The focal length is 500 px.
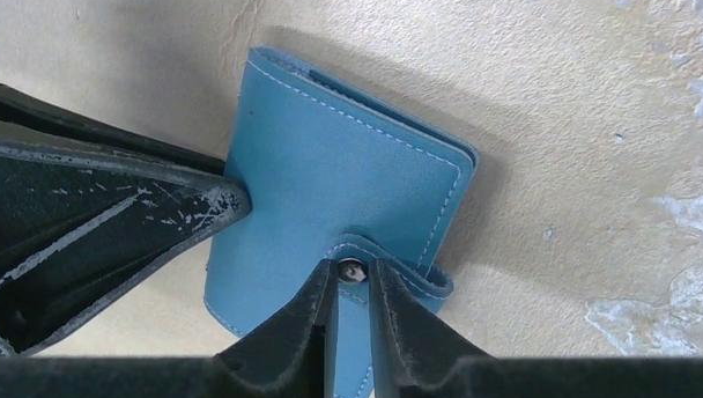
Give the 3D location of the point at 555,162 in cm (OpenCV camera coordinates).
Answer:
(5.5, -1.0, 13.4)

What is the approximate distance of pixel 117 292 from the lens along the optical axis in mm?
151

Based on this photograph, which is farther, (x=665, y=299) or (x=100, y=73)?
(x=100, y=73)

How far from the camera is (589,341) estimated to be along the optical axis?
148 millimetres

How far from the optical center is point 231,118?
179 millimetres

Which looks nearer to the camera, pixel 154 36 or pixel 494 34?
pixel 494 34

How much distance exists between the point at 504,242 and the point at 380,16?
74mm

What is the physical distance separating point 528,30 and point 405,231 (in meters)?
0.065

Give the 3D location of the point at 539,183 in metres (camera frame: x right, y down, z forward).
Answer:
(0.052, -0.004, 0.138)

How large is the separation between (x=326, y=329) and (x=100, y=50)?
6.25 inches

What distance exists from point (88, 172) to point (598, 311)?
0.492ft

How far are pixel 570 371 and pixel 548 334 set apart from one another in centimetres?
13.3

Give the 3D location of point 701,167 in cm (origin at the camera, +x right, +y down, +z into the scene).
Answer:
(8.4, -0.8, 11.9)

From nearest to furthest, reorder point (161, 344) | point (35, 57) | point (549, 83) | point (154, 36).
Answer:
point (549, 83) < point (154, 36) < point (35, 57) < point (161, 344)

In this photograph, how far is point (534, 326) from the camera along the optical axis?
154mm

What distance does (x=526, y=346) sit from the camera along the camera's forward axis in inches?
6.22

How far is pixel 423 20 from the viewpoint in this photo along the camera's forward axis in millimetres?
136

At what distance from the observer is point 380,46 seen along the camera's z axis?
14.5cm

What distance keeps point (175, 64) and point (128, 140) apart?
0.124ft

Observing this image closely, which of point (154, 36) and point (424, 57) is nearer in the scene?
point (424, 57)

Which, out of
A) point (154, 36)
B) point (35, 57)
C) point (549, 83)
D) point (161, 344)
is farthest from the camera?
point (161, 344)

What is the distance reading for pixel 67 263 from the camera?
0.479ft

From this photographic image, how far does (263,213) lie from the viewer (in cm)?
17.2
